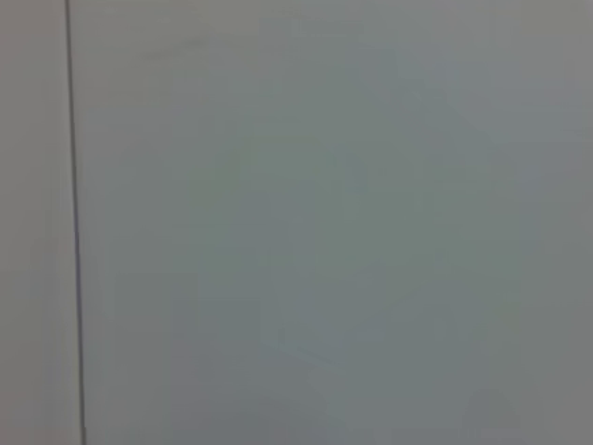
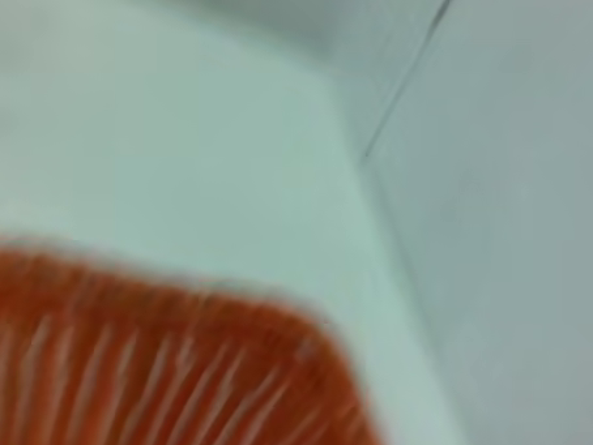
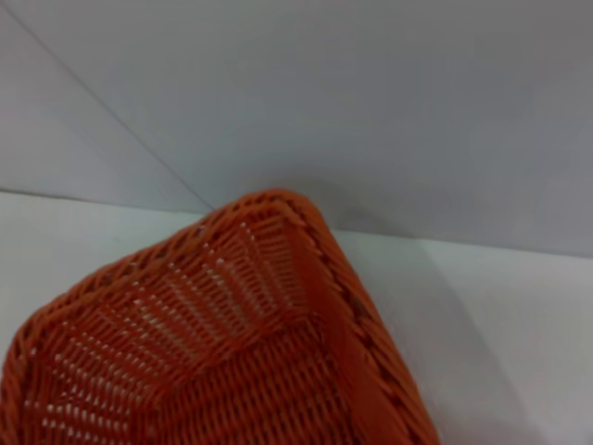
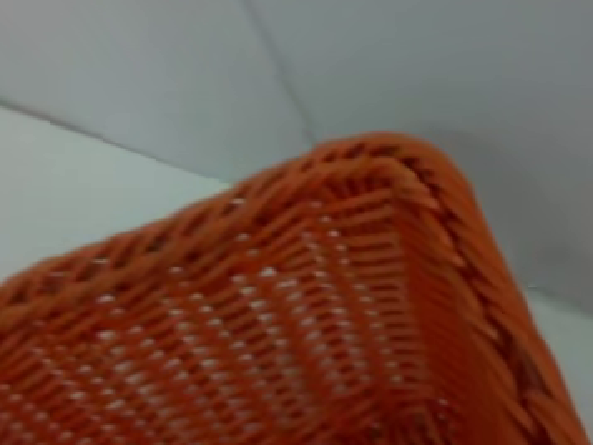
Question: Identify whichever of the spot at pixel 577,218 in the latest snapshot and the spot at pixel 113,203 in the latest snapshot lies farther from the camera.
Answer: The spot at pixel 113,203 in the latest snapshot is more distant.

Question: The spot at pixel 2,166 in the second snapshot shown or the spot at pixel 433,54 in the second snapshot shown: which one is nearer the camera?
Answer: It looks like the spot at pixel 2,166 in the second snapshot shown is nearer.

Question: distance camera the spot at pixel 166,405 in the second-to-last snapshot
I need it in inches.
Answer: About 15.9 inches from the camera.

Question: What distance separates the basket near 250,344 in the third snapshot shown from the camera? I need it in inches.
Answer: Maybe 15.9 inches.

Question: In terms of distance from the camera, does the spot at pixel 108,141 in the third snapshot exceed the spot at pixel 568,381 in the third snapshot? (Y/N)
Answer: Y

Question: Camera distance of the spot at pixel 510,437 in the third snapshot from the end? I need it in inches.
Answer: Somewhere near 16.7 inches.

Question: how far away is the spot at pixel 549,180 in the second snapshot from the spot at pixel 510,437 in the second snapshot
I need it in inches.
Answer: approx 5.5 inches

